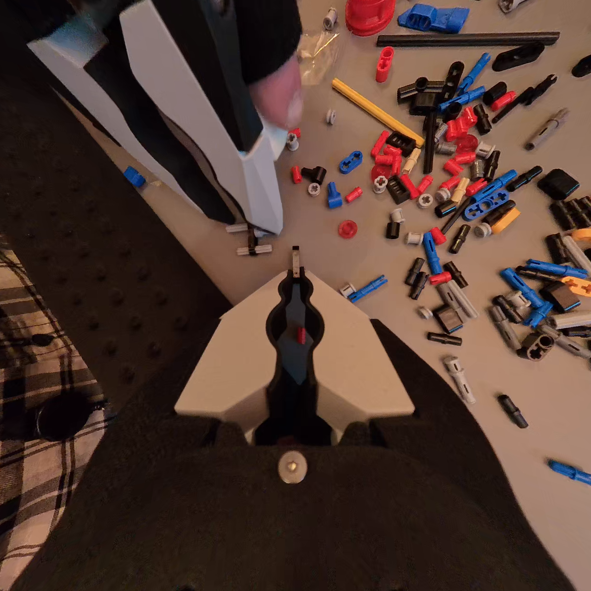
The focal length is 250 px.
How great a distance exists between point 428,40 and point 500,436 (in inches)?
9.01

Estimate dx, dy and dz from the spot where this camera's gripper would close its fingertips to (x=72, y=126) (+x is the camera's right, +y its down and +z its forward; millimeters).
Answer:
(-172, -115, 39)

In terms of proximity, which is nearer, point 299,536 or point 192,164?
point 299,536

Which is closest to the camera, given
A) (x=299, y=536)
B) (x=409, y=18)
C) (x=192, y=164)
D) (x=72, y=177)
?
(x=299, y=536)

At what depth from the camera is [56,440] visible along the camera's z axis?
17.3 cm

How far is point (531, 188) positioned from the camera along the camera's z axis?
0.444 ft

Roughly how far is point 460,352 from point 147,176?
0.241 metres

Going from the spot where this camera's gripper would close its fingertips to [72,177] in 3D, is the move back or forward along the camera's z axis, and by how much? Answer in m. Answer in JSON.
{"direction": "forward", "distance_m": 0.024}

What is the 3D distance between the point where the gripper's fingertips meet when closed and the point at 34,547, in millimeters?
250

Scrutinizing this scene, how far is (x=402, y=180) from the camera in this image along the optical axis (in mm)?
146

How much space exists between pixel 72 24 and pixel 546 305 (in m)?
0.228

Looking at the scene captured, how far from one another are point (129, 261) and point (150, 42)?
128 millimetres

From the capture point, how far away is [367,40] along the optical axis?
0.160 metres

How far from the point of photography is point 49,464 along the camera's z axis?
16.9 centimetres

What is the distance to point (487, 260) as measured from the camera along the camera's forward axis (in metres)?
0.138

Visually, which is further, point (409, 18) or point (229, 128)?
point (409, 18)

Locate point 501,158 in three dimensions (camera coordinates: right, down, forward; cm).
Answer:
(11.6, -7.7, 13.9)

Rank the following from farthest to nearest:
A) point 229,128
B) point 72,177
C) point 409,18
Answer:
point 72,177 > point 409,18 > point 229,128

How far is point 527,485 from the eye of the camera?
0.126 meters

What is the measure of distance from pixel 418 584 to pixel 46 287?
24.0 cm

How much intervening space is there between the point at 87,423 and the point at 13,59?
0.299 meters

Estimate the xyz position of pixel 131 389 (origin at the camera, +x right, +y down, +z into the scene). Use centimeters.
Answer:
(-10.3, 5.9, 15.5)

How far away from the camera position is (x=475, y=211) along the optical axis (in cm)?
14.0

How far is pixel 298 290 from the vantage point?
0.517 feet

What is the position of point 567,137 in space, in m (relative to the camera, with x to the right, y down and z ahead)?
(0.146, -0.085, 0.133)

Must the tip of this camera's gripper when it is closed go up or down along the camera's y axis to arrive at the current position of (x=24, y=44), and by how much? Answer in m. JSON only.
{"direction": "up", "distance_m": 0.072}

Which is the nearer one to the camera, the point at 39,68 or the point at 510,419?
the point at 39,68
